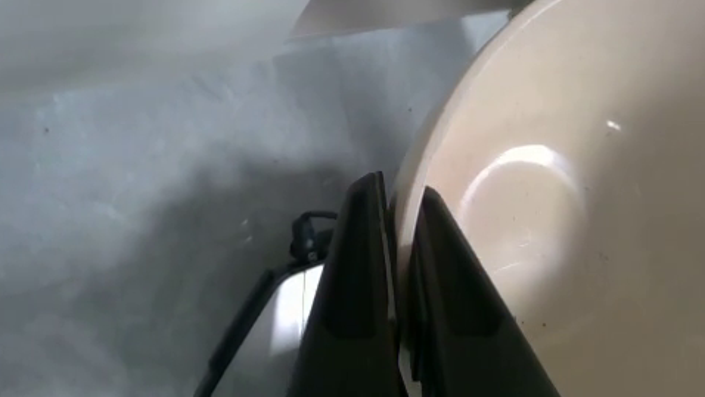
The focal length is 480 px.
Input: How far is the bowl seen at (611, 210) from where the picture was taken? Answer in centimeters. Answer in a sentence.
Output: Seen from the camera, the bowl seen at (611, 210) lies at a depth of 17.0 centimeters.
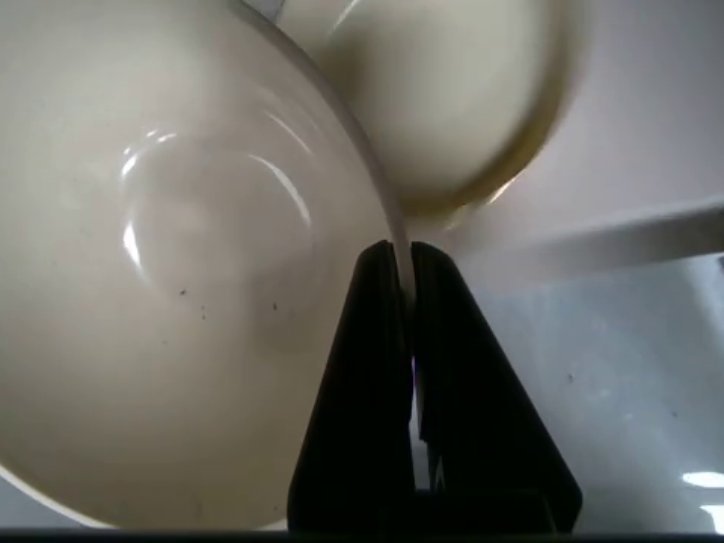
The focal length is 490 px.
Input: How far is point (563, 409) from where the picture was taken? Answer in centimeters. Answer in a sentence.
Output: Seen from the camera, point (563, 409) lies at a depth of 58.5 centimeters.
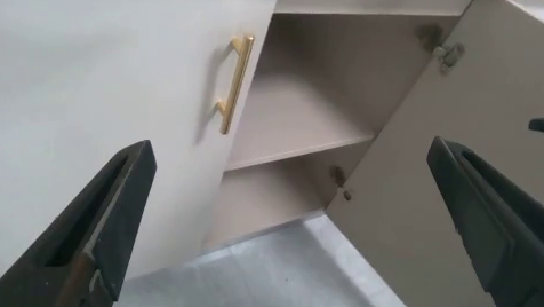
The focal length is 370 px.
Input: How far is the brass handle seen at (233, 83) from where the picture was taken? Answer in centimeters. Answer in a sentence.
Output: Seen from the camera, the brass handle seen at (233, 83) lies at a depth of 44.1 centimeters.
